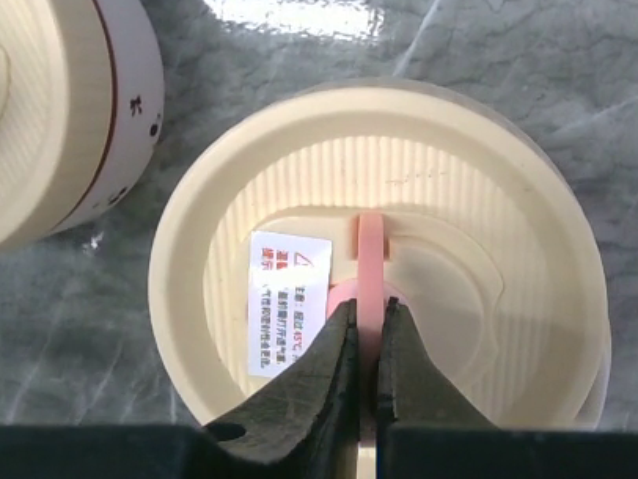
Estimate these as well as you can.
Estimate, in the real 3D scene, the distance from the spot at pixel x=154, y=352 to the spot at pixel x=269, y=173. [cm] 13.9
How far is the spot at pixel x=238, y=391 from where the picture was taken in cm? 17.7
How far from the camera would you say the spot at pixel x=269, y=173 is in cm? 15.6
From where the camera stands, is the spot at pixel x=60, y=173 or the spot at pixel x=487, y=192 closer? spot at pixel x=487, y=192
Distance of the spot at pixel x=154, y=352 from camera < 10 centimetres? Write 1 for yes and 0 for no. 0
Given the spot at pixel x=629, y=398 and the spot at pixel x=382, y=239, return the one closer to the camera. spot at pixel x=382, y=239
